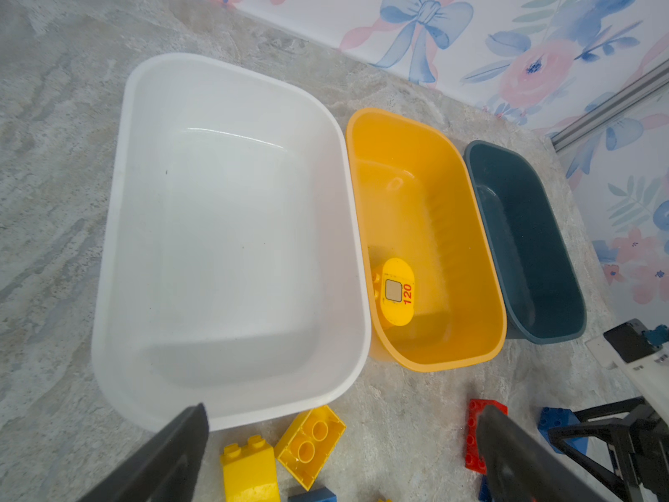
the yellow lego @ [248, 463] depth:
7.2 inches.
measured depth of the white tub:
9.0 inches.
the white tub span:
9.7 inches.
